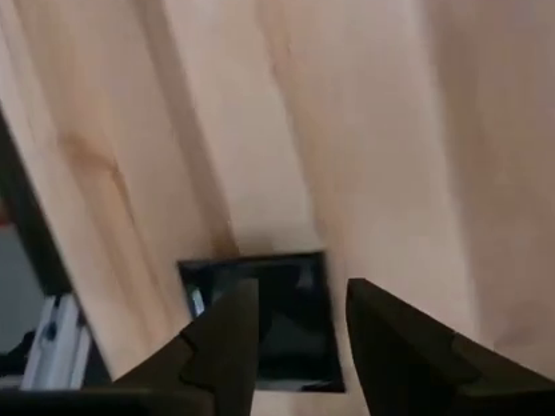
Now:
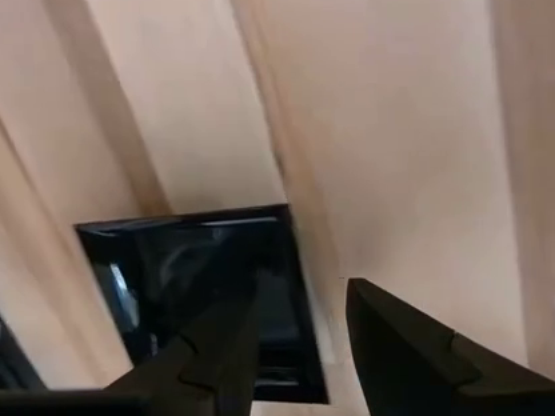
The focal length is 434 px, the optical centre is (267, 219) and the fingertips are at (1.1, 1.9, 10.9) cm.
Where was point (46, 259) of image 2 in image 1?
[138, 287]
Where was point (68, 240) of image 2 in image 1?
[159, 273]
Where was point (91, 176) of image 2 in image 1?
[184, 229]
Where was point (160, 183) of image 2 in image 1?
[233, 234]
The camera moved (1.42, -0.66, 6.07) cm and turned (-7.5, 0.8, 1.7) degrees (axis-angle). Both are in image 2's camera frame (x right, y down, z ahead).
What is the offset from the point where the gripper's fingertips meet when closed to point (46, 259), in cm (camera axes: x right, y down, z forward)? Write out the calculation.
Match in image 1: (138, 287)
Lens distortion: small
Without the rotation = (138, 287) rotated by (7.5, -0.8, -1.7) degrees = (134, 234)
Parallax in x = 134 − 46 = 88 px
Pixels from centre = 134 − 267 = -133 px
Depth = (focal length × move right − pixels from centre × move ahead) / parallax = (434 × 1.42 − (-133) × 6.07) / 88 = (616.28 − (-807.31)) / 88 = 1423.59 / 88 = 16.2 cm
Right of the camera = (x − centre x) × depth / focal length = (46 − 267) × 16.2 / 434 = -8.2 cm
Down from the camera = (y − centre y) × depth / focal length = (259 − 219) × 16.2 / 434 = 1.5 cm
Offset = (right, down, depth) − fingertips = (-8.2, 1.5, 16.2) − (1.1, 1.9, 10.9) = (-9.3, -0.4, 5.3) cm
Between the fingers? no
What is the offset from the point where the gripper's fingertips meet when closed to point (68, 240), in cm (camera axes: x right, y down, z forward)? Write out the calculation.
Match in image 1: (159, 273)
Lens distortion: small
Without the rotation = (159, 273) rotated by (7.5, -0.8, -1.7) degrees = (154, 219)
Parallax in x = 154 − 68 = 86 px
Pixels from centre = 154 − 267 = -113 px
Depth = (focal length × move right − pixels from centre × move ahead) / parallax = (434 × 1.42 − (-113) × 6.07) / 86 = (616.28 − (-685.91)) / 86 = 1302.19 / 86 = 15.1 cm
Right of the camera = (x − centre x) × depth / focal length = (68 − 267) × 15.1 / 434 = -6.9 cm
Down from the camera = (y − centre y) × depth / focal length = (240 − 219) × 15.1 / 434 = 0.7 cm
Offset = (right, down, depth) − fingertips = (-6.9, 0.7, 15.1) − (1.1, 1.9, 10.9) = (-8.0, -1.2, 4.2) cm
Between the fingers? no
